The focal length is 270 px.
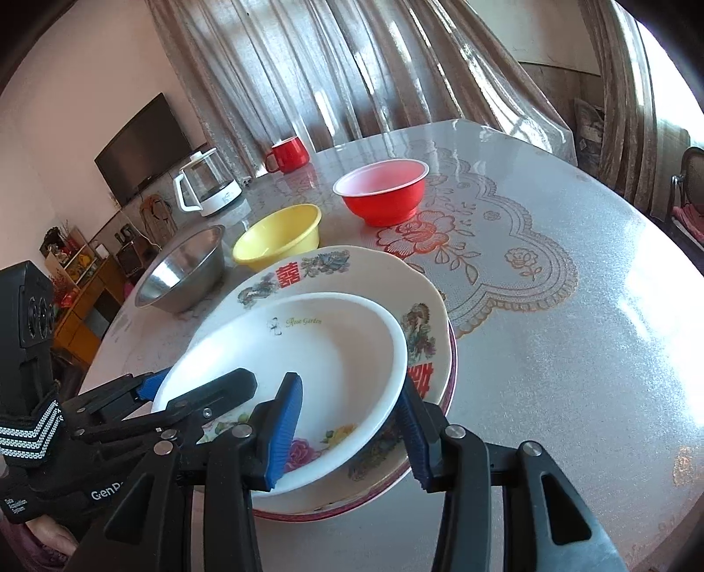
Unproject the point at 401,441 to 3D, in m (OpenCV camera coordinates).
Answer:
(0.024, 0.058, 0.105)

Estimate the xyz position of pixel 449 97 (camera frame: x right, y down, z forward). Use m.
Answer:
(0.617, -1.248, 1.159)

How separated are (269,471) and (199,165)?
736mm

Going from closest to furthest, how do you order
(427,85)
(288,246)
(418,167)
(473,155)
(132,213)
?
(288,246) → (418,167) → (473,155) → (427,85) → (132,213)

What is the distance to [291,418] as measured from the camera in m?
0.093

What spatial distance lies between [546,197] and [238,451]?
0.383m

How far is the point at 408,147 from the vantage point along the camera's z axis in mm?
512

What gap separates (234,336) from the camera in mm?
172

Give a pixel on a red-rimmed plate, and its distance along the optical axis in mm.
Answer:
(451, 364), 122 mm

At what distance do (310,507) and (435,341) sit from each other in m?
0.102

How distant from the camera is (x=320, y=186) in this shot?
1.574 feet

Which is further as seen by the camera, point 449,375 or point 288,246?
point 288,246

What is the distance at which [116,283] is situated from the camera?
2.099m

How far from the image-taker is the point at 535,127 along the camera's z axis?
1.101m

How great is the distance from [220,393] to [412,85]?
1.834 m

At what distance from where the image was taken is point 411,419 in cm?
8.2

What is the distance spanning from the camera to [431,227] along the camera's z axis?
0.900 feet

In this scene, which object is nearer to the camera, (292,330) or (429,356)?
(429,356)
